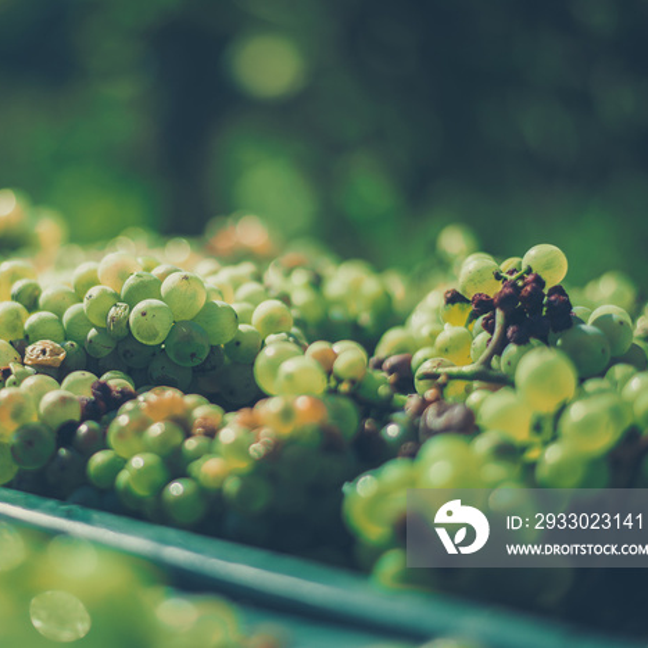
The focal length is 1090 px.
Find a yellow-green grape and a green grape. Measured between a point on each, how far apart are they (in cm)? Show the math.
Yellow-green grape: at (546, 379), depth ≈ 24.2 cm
Green grape: at (593, 423), depth ≈ 23.4 cm
Offset across the image ≈ 1.2 cm
Depth offset = 24.2 - 23.4 = 0.8 cm
Straight-line distance = √(offset across the image² + depth offset²) = √(1.2² + 0.8²) = 1.4 cm
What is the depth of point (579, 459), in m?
0.234
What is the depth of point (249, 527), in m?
0.252
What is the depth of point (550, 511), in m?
0.232
